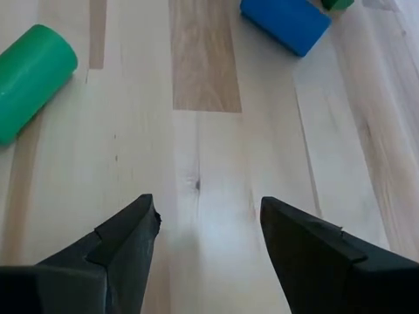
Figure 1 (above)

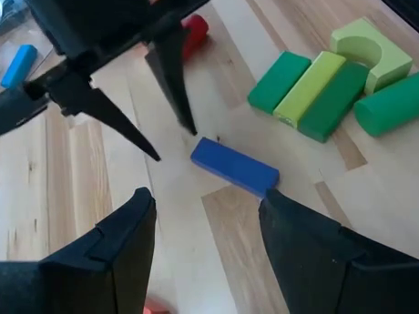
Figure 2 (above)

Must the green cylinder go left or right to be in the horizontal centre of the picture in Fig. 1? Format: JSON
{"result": "right"}
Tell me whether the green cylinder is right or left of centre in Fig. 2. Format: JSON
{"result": "right"}
